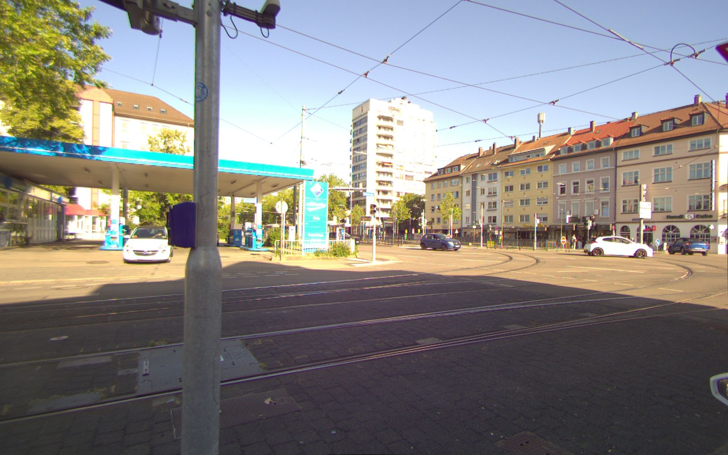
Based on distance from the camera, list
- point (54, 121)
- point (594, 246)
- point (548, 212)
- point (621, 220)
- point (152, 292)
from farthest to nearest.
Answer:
point (548, 212), point (621, 220), point (54, 121), point (594, 246), point (152, 292)

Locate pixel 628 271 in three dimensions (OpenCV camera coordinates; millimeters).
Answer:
(9713, 1473, 13874)

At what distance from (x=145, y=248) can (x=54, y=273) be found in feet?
11.6

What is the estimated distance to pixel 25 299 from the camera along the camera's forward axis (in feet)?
22.7

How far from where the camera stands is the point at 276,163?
75.5ft

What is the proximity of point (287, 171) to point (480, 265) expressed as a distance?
13.4 meters

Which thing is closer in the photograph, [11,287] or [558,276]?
[11,287]

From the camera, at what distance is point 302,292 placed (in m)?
8.24

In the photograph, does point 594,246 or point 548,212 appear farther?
point 548,212

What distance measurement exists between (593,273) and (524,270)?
223 centimetres

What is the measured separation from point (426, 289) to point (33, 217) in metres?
32.2

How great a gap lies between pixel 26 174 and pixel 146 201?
15.8 meters

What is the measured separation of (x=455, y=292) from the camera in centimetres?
832

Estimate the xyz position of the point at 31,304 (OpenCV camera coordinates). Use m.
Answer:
(-5.84, 1.25, 6.49)

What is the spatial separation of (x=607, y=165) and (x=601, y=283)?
180 feet

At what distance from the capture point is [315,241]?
1980 cm

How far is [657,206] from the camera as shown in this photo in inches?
1988

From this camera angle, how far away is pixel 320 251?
62.5ft

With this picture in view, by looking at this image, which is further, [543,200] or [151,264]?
[543,200]

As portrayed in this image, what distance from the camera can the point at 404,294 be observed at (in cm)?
812

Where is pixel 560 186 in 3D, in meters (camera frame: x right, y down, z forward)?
(33.66, -7.23, 64.68)

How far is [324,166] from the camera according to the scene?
33.7 metres

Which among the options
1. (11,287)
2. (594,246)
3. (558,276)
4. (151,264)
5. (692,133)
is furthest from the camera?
(692,133)
